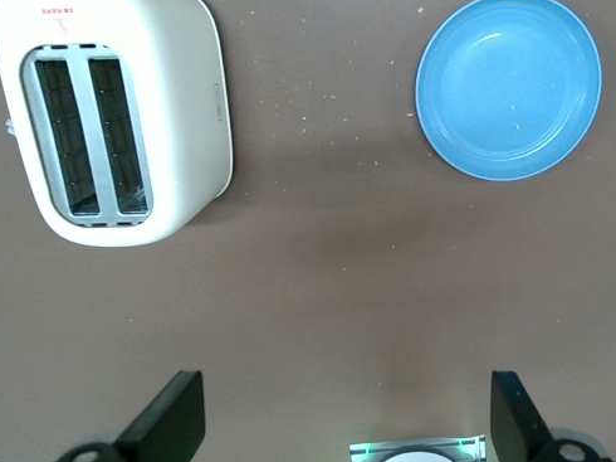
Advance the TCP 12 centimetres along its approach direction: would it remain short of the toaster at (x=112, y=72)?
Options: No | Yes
Yes
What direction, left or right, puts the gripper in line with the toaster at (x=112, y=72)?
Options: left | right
left
